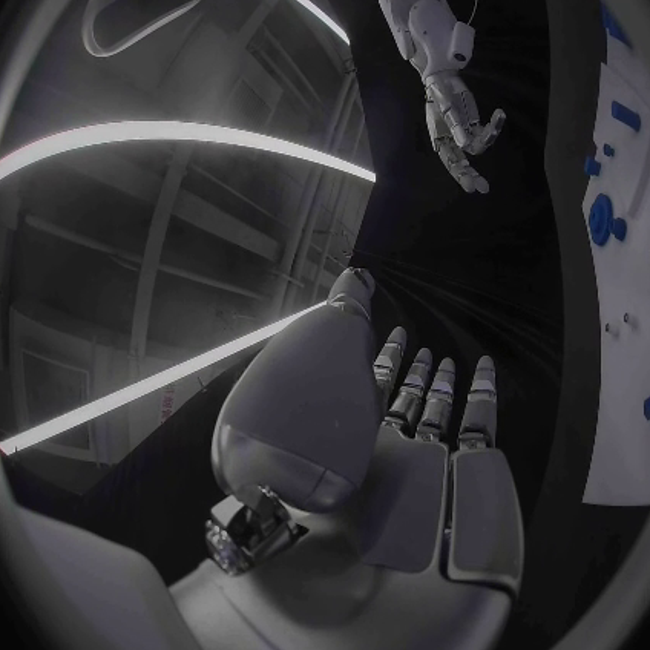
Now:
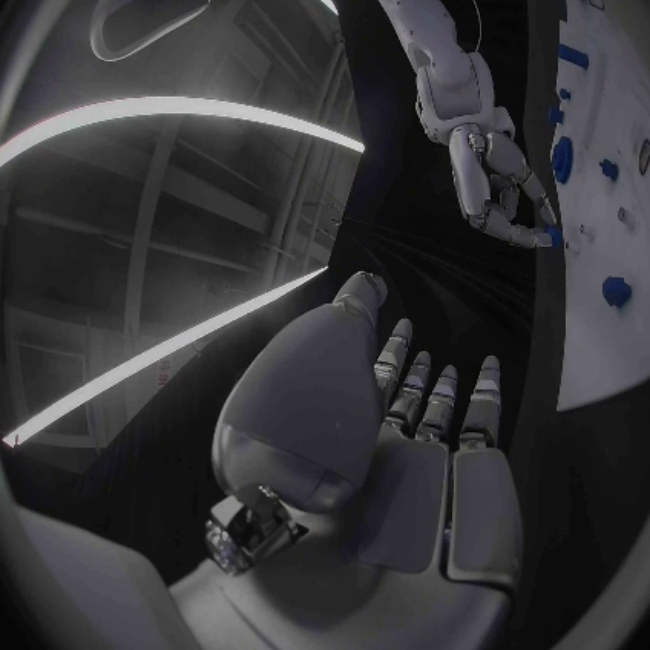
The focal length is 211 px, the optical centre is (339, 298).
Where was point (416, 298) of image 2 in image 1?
[429, 337]
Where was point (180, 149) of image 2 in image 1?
[191, 174]
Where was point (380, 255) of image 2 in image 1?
[393, 290]
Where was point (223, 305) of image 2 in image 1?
[231, 331]
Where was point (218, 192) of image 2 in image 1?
[229, 218]
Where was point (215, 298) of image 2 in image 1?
[223, 323]
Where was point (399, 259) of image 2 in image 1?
[412, 296]
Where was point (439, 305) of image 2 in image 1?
[453, 345]
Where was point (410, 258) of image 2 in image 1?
[423, 294]
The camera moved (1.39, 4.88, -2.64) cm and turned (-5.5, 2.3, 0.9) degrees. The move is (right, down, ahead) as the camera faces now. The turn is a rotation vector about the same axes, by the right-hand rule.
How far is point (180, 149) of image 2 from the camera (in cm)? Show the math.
Match in image 1: (191, 174)
Lens distortion: too large to triangulate
Depth ≈ 148.3 cm
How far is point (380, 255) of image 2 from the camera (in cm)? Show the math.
Match in image 1: (393, 290)
Lens distortion: too large to triangulate
Depth ≈ 117.6 cm
